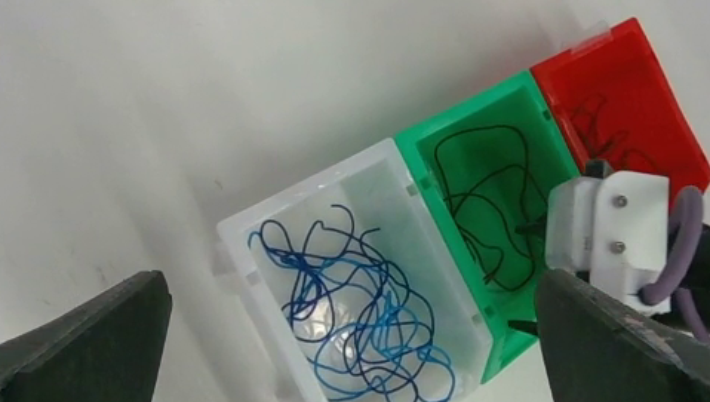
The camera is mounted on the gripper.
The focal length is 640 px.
Input: How far is the spot at pixel x=620, y=361 from me, looking through this camera?
1. 5.2 centimetres
2. 2.7 centimetres
3. 10.0 centimetres
Output: 3
Input: What's the distance from my viewpoint to the spot at pixel x=57, y=395?
1. 17.4 centimetres
2. 5.0 centimetres
3. 9.3 centimetres
Output: 3
Input: How far is the spot at pixel x=119, y=313 from me, looking through this camera?
1. 11.7 centimetres
2. 5.5 centimetres
Output: 1
Input: Along the viewing direction, how far away is the spot at pixel x=180, y=202?
1. 22.7 centimetres
2. 41.5 centimetres
Output: 2
Input: Please report the distance between the lens and the spot at pixel x=430, y=377.
1. 291.2 centimetres
2. 153.2 centimetres
3. 80.5 centimetres
4. 42.4 centimetres
Output: 4
Input: How far away does the spot at pixel x=180, y=137 sit from the point where this was shot?
1. 42.1 centimetres
2. 25.3 centimetres
Output: 1
